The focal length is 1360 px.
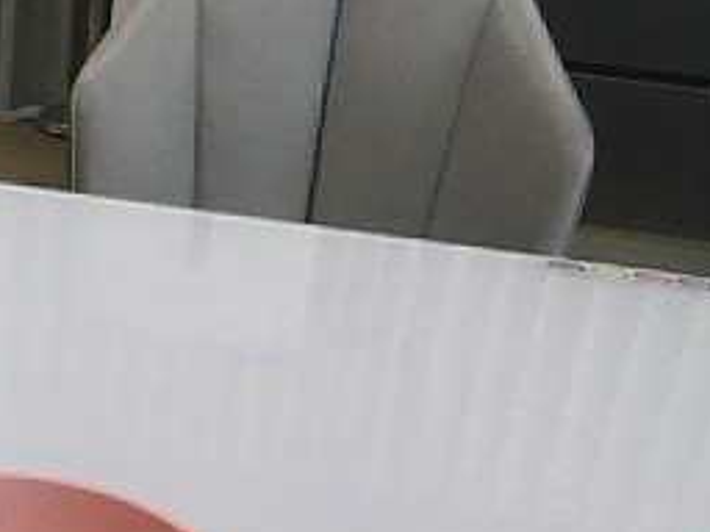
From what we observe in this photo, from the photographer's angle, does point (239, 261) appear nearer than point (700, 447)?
No

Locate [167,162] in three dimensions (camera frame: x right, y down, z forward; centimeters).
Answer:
(-17.8, -10.0, 130.2)

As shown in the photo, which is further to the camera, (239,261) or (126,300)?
(239,261)

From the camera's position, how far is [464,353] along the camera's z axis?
747mm

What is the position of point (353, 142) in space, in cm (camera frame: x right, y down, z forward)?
(-0.3, -12.0, 136.1)

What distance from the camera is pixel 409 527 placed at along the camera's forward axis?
552 mm

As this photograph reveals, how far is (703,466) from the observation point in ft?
2.16

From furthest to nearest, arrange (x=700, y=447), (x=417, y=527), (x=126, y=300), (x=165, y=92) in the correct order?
(x=165, y=92) → (x=126, y=300) → (x=700, y=447) → (x=417, y=527)

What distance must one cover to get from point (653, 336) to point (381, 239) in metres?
0.19

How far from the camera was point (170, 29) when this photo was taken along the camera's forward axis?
1.30 meters

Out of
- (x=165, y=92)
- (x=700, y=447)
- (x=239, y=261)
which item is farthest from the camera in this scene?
(x=165, y=92)

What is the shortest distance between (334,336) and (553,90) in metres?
0.62

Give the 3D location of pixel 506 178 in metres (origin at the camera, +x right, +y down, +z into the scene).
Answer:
(0.136, -0.079, 1.299)

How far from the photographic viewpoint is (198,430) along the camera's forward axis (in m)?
0.60

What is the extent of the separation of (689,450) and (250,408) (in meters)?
0.21

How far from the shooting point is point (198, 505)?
1.763ft

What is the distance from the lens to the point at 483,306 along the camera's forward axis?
2.712ft

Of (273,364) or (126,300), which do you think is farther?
(126,300)

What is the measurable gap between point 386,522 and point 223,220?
0.39m

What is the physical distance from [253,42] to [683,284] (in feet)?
1.85

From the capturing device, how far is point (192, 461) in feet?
1.88

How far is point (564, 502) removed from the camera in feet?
1.96

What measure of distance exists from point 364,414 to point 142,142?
68.5 centimetres
